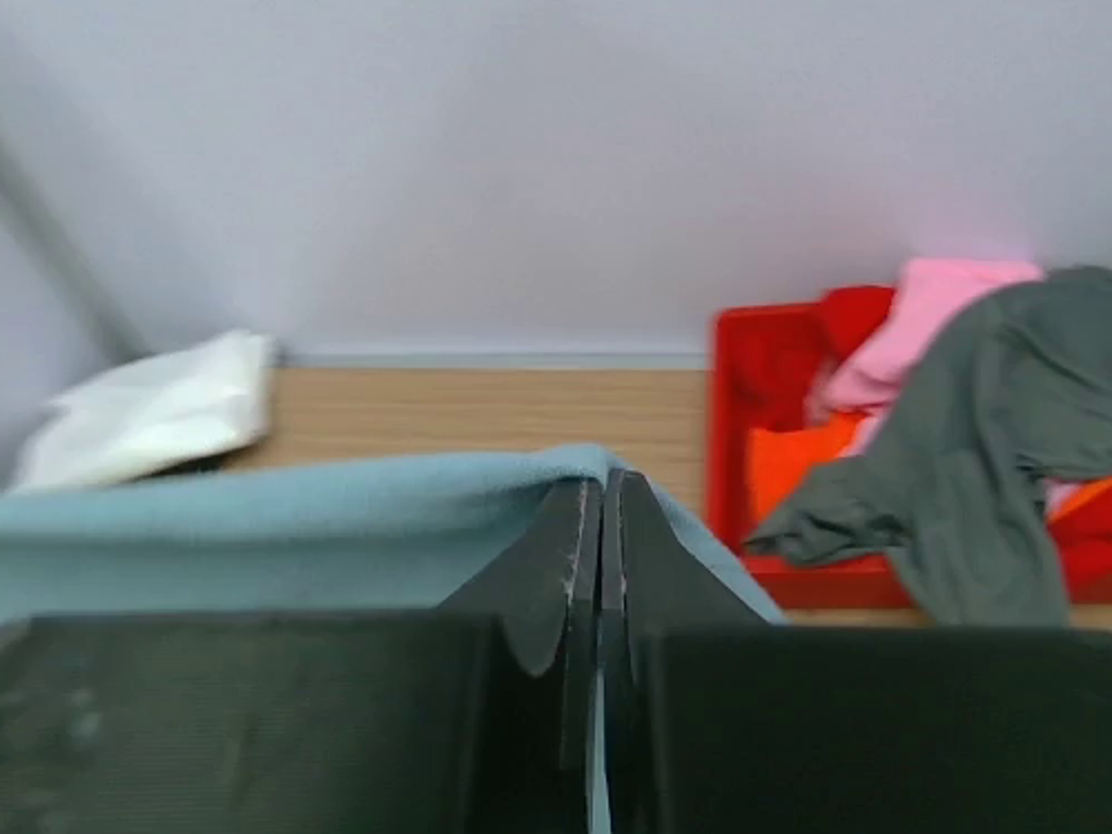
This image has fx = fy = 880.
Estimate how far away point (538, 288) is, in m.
0.890
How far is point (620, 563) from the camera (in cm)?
9.9
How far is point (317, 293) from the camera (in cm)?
96.0
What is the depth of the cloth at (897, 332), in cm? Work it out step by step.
True span ≈ 17.8 cm
Edges: (825, 393), (983, 262)
Span in pixels = √((983 - 825)² + (393 - 262)²) = 205 px
Depth = focal length · true span / span in pixels = 880 · 17.8 / 205 = 76.4 cm
